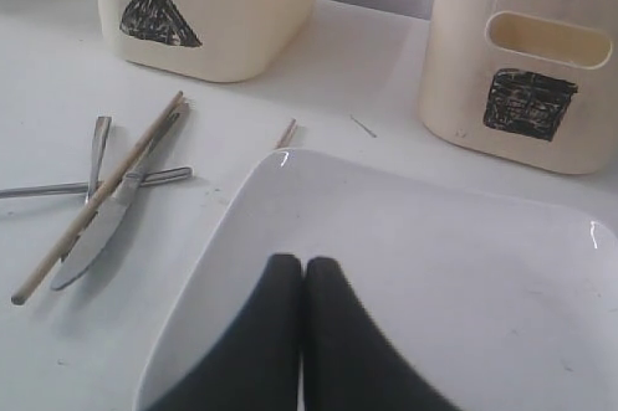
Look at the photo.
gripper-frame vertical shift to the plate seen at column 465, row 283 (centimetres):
down by 13.8
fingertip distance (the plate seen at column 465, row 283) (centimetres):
26.7
